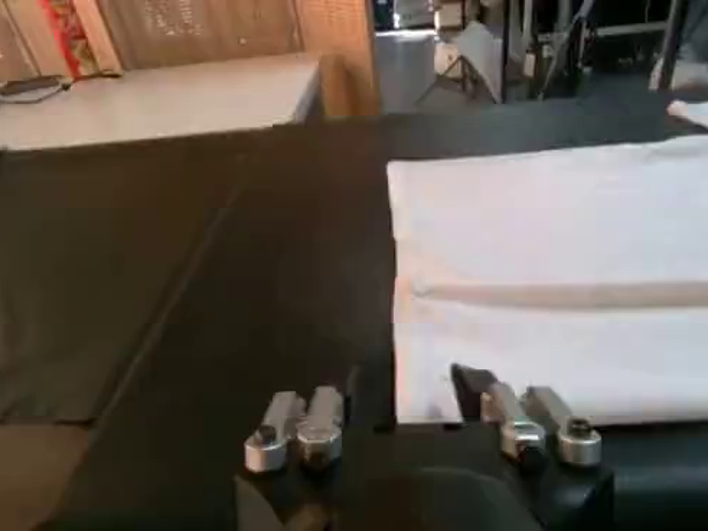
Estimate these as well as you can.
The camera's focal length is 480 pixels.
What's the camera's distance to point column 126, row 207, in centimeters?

56.7

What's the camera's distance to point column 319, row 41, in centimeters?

124.7

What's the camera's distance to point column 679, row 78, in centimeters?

249.8

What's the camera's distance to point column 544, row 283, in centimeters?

32.8

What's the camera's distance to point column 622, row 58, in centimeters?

362.8

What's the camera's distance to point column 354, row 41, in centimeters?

111.9

